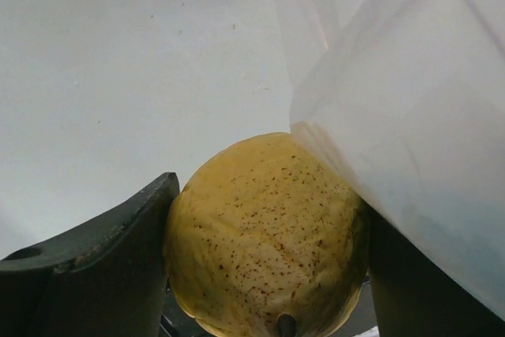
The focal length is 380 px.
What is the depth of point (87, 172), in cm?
29.0
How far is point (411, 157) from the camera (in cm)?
27.7
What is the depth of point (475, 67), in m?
0.26
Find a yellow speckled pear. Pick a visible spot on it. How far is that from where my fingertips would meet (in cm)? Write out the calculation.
Where the fingertips would meet: pixel (272, 184), depth ≈ 14.9 cm
Yellow speckled pear: pixel (267, 233), depth ≈ 10.3 cm
Forward = object depth - fingertip depth = 10.3 - 14.9 = -4.6 cm
Right of the fingertips ≈ -0.1 cm
Down from the fingertips ≈ 0.7 cm
Total distance = sqrt(forward^2 + right^2 + down^2) = sqrt((-4.6)^2 + (-0.1)^2 + 0.7^2) = 4.7 cm
